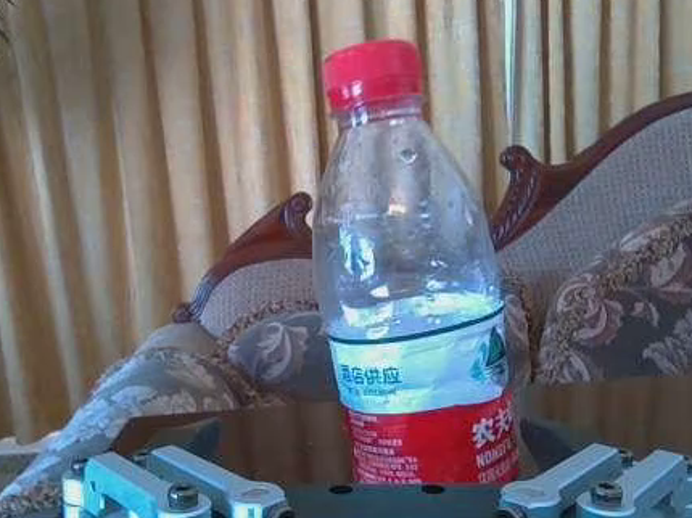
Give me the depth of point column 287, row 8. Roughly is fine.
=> ~203 cm.
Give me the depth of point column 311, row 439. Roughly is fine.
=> ~40 cm.
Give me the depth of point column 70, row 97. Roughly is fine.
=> ~204 cm.
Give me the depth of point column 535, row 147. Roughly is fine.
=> ~211 cm.
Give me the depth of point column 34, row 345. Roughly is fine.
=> ~214 cm.
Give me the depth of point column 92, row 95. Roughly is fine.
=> ~205 cm.
